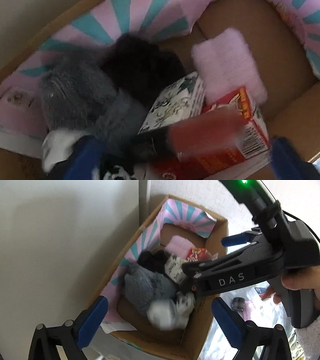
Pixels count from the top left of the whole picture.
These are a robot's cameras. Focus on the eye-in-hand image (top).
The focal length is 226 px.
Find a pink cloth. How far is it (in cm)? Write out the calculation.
Position in the image: (226, 62)
Endpoints: (203, 81), (255, 62)
Size in pixels = √((255 − 203)² + (81 − 62)²) = 55 px
True size ≈ 5.0 cm
Distance from the camera = focal length × true size ÷ size in pixels = 226 × 5.0 ÷ 55 = 20.5 cm
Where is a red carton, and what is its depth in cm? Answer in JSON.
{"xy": [241, 121], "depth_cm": 13.9}
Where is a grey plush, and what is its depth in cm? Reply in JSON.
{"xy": [94, 95], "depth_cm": 17.8}
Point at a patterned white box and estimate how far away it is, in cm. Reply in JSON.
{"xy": [178, 102], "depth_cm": 17.2}
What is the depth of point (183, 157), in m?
0.150
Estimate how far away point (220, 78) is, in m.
0.191
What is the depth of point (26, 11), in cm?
16.6
